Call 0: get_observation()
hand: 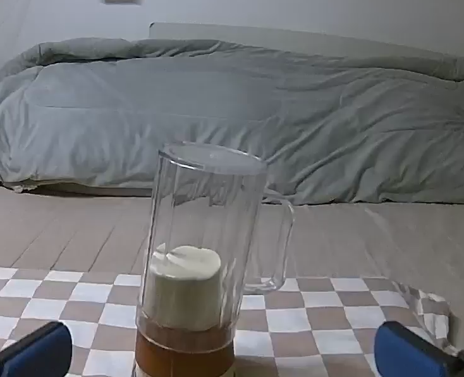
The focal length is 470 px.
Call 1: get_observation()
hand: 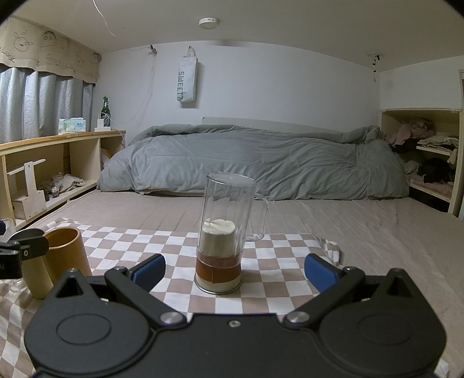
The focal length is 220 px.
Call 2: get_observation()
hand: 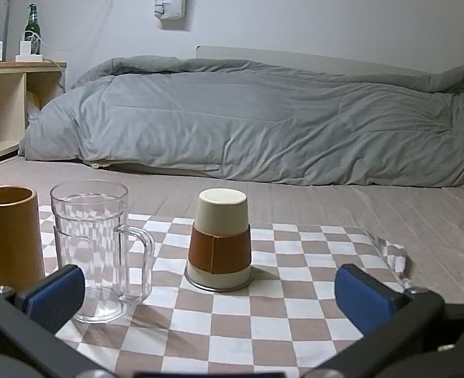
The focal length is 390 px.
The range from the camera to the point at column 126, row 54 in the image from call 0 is 127.3 centimeters.
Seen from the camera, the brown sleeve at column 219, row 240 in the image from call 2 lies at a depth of 42.1 centimeters.
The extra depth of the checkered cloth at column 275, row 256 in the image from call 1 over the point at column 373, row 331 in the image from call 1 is 37.9 centimeters.
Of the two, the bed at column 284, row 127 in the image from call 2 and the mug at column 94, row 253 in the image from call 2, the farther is the bed.
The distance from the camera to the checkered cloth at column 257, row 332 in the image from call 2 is 35.9 centimeters.
